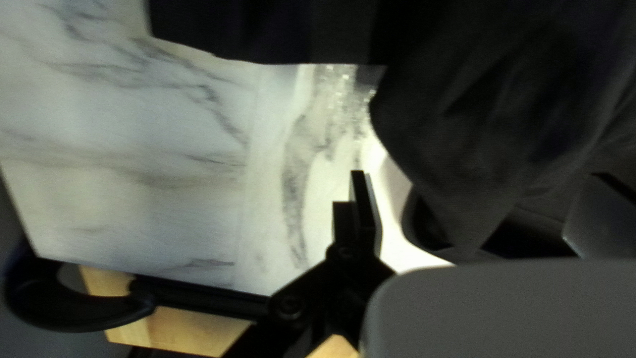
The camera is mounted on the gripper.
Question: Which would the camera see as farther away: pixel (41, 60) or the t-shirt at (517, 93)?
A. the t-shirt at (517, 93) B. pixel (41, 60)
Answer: B. pixel (41, 60)

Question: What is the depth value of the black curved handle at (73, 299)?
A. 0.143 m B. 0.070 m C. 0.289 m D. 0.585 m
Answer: C. 0.289 m

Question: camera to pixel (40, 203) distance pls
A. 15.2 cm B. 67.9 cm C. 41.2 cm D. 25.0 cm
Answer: D. 25.0 cm

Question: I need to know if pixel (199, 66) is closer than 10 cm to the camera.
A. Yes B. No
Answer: B. No

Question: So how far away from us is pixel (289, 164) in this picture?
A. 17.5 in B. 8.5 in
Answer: B. 8.5 in

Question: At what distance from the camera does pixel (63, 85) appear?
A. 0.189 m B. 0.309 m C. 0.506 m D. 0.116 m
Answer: A. 0.189 m

